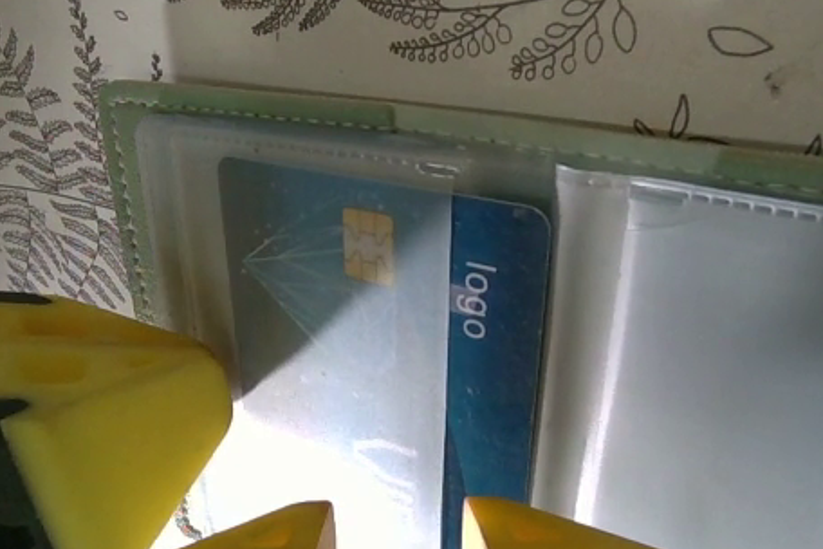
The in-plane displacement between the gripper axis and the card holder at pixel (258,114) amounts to 23 mm to the left and 45 mm up.
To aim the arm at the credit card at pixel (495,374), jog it 14 mm to the right and 14 mm up.
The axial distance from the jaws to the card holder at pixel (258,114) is 46 mm.
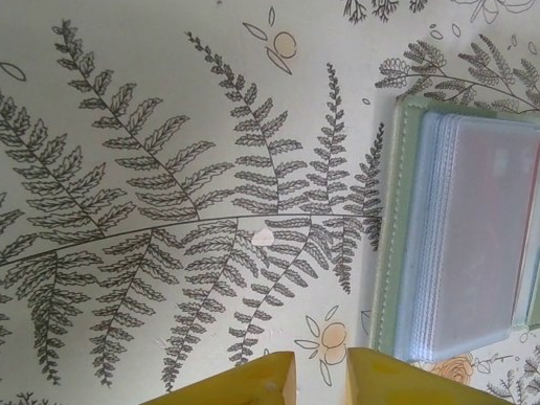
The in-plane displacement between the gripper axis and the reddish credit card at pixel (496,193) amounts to 70 mm to the right and 12 mm up.
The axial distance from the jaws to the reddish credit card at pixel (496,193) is 80 mm.
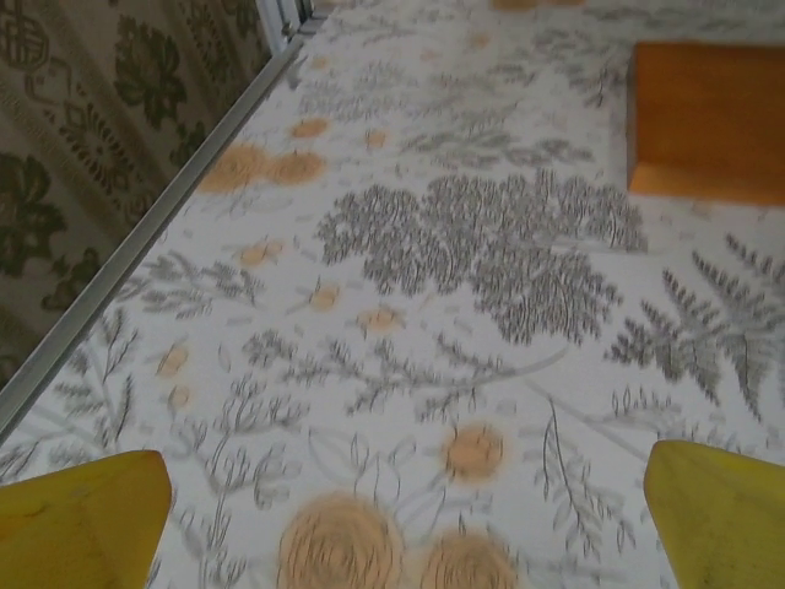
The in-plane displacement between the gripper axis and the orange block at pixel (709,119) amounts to 154 mm to the right and 48 mm up.
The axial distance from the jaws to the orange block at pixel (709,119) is 182 mm.
